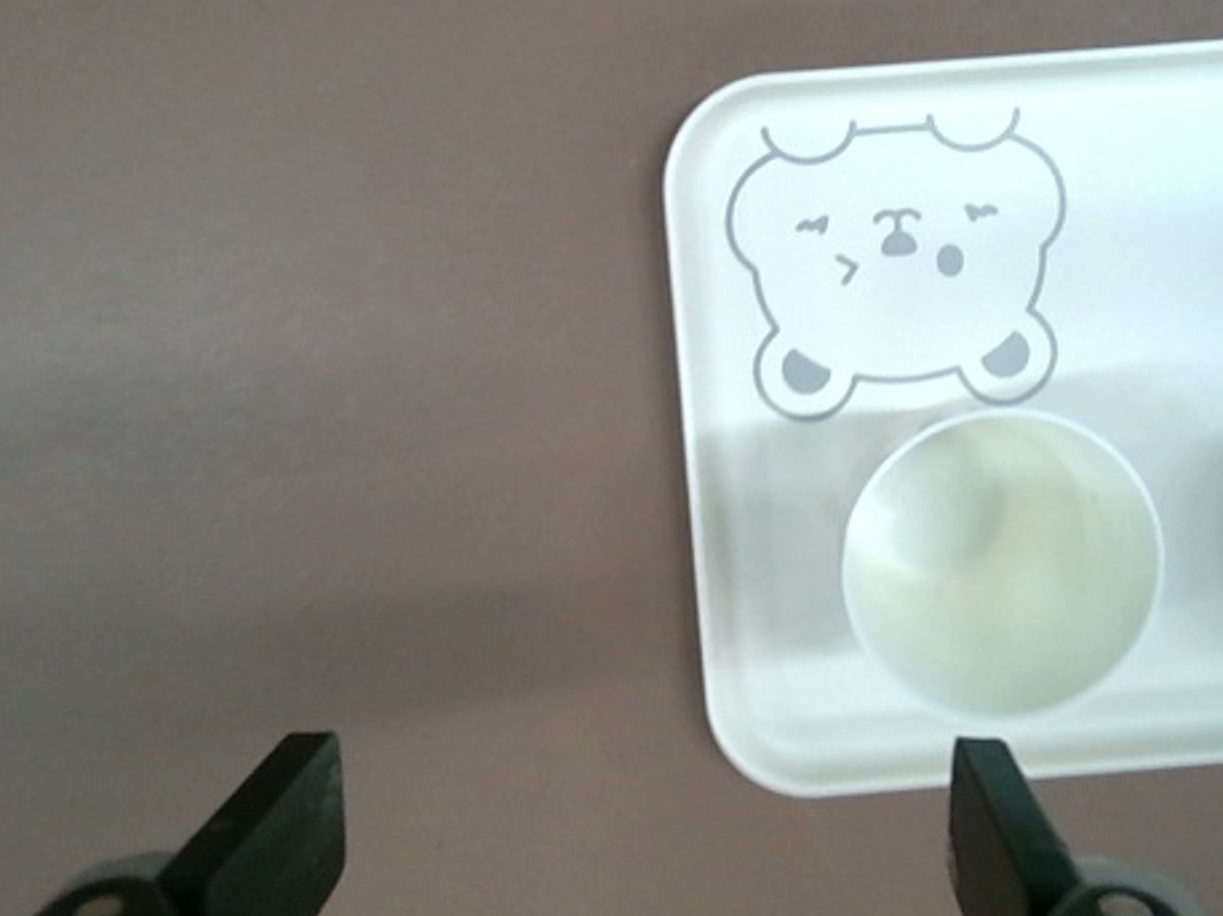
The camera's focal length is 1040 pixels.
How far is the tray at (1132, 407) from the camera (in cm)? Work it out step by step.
True span ≈ 22.3 cm
Edges: (1105, 51), (1161, 765)
Span in pixels = √((1161 - 1105)² + (765 - 51)²) = 716 px
Depth = focal length · true span / span in pixels = 1040 · 22.3 / 716 = 32.4 cm
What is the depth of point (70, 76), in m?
0.31
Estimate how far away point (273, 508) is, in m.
0.33
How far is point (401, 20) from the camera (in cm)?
31.3
